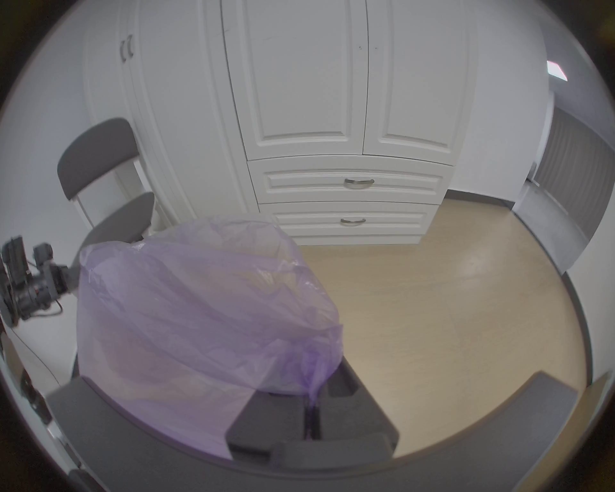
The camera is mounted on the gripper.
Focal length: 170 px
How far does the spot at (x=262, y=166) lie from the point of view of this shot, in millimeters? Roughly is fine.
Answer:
540 millimetres.
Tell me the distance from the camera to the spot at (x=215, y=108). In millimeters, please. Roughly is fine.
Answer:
385 millimetres.
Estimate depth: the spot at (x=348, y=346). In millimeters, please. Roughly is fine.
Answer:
505 millimetres.
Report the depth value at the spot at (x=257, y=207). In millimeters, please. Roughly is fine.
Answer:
670 millimetres.
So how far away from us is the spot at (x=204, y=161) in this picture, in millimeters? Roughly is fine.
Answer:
517 millimetres.
